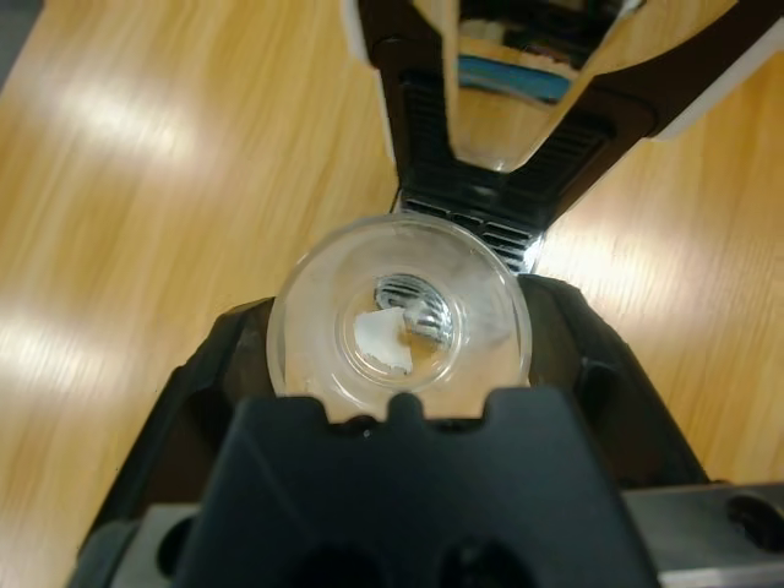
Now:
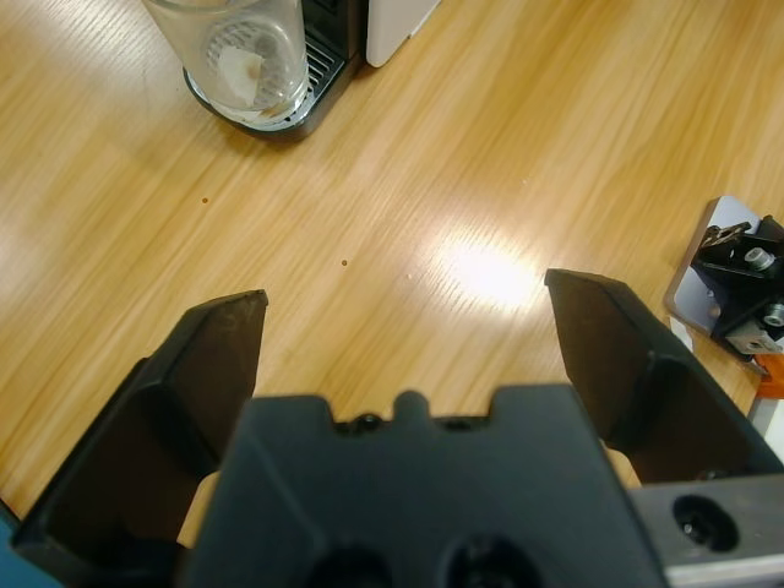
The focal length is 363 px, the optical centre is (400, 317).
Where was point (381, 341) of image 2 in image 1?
hidden
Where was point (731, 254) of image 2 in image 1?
out of view
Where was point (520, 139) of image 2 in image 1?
[758, 231]
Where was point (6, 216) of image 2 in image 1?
hidden
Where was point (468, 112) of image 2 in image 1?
[685, 218]
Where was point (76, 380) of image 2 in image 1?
out of view
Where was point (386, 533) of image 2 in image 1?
on the gripper
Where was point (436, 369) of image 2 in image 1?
hidden
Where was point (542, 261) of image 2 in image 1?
out of view
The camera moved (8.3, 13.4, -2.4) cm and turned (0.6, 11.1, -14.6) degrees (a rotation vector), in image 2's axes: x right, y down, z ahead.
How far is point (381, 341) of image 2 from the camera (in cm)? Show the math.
Match in image 1: hidden, so can't triangulate
Depth ≈ 24.5 cm
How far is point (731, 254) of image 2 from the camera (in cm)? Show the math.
Match in image 1: out of view, so can't triangulate
Depth ≈ 25.7 cm
